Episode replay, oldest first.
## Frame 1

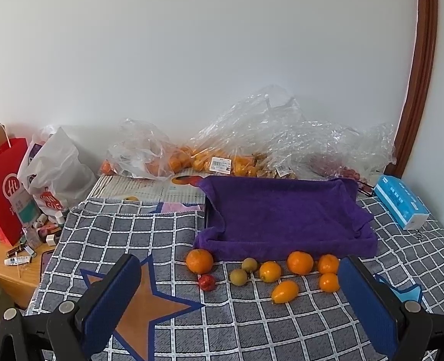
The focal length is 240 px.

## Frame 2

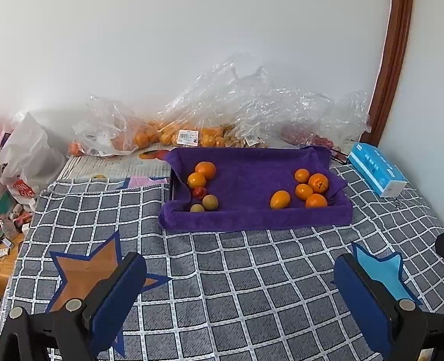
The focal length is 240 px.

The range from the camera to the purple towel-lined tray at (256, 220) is 370 millimetres.
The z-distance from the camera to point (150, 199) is 415 millimetres.
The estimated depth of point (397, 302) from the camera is 59 millimetres.
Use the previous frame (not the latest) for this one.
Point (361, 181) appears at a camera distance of 584 millimetres.
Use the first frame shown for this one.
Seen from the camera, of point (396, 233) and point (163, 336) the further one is point (396, 233).
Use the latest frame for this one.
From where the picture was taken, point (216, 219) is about 361 millimetres away.
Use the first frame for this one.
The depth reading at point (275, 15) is 497 millimetres.
